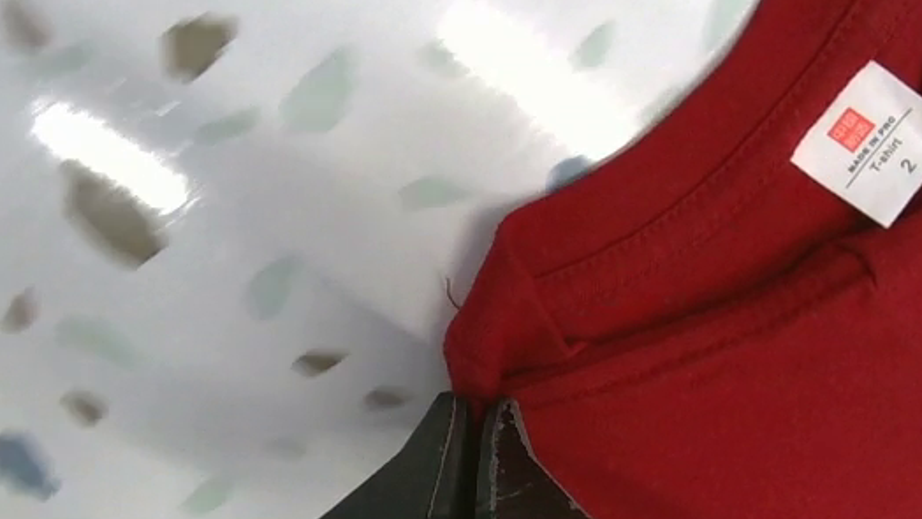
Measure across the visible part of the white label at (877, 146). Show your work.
True size ≈ 2.6 cm
Endpoints: (837, 195), (920, 95)
Apparent size = √((920 - 837)² + (195 - 95)²) = 130 px
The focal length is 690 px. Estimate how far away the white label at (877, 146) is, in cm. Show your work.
Distance = focal length · true size / apparent size = 690 · 2.6 / 130 = 13.8 cm
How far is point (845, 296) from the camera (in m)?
0.150
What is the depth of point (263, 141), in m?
0.123
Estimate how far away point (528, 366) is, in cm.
14.8
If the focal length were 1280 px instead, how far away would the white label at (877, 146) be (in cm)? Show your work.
Distance = focal length · true size / apparent size = 1280 · 2.6 / 130 = 25.6 cm
